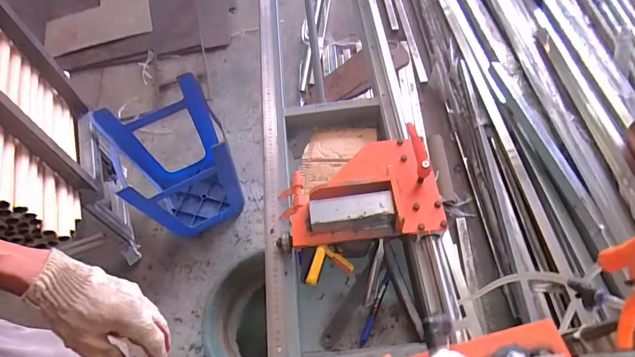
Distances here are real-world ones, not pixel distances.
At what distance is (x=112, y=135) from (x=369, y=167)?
36.66 inches

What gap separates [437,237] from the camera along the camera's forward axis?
64.4 centimetres

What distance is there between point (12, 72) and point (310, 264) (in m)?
0.92

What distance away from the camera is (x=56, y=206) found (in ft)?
3.31

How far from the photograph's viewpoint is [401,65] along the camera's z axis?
165.7 cm

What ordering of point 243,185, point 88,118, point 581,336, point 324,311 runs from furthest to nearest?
1. point 243,185
2. point 88,118
3. point 324,311
4. point 581,336

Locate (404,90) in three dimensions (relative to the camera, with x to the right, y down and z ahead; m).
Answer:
(0.360, -0.362, 1.650)

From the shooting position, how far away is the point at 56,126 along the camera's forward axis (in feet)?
3.86

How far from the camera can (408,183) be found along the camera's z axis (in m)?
0.68

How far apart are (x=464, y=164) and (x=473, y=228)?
9.07 inches

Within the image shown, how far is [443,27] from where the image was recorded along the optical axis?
164.1cm

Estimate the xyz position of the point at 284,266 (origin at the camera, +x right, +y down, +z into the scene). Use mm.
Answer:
(-56, 147, 669)

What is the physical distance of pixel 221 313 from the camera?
1.24m

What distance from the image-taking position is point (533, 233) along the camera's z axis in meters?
1.27

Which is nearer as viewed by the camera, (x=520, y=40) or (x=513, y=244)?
(x=513, y=244)

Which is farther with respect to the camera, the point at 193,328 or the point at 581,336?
the point at 193,328

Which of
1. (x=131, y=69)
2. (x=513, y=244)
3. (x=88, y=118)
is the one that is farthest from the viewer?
(x=131, y=69)

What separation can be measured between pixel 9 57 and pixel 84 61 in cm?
87.6

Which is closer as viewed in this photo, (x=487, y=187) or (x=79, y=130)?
(x=79, y=130)

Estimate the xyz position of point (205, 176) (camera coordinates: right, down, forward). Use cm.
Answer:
(-39.6, -0.6, 140.3)

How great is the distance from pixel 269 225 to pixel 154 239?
0.84m

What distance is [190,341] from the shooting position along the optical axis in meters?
1.22

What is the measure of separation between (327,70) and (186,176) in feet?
2.66
